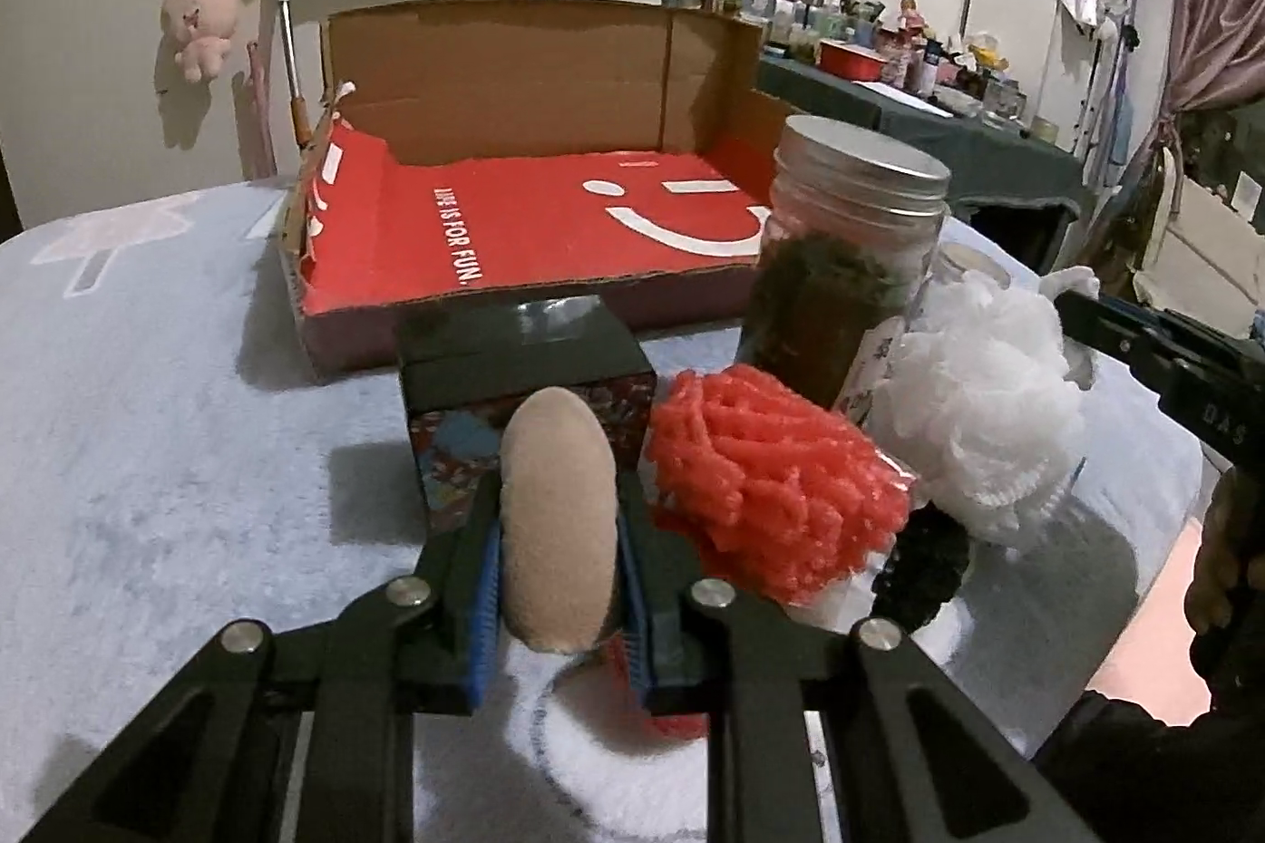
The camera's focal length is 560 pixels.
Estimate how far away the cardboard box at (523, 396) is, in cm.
14.8
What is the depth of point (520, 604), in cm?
8.8
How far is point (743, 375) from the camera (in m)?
0.152
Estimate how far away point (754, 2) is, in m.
1.220
